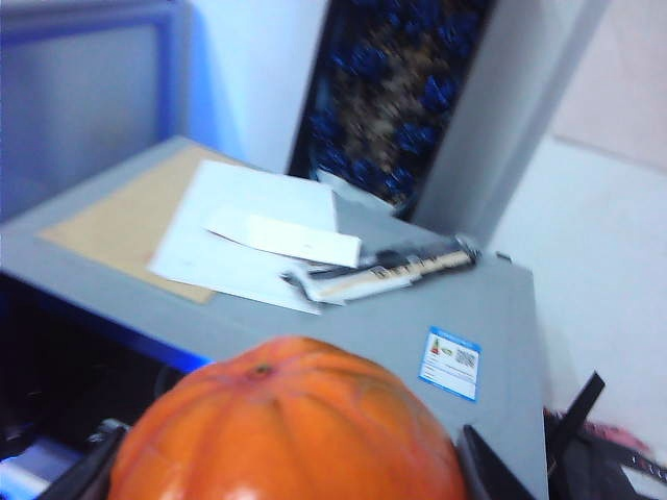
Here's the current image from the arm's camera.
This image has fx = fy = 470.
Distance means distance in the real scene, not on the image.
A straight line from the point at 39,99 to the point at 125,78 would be 6.6 in long.
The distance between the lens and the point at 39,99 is 23.9 in.
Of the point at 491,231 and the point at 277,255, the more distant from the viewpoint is the point at 491,231.
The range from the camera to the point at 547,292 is 26.4 in.
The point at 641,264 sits 24.1 in from the camera.
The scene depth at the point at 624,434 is 29.1 in.
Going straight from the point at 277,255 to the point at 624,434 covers 25.8 in.
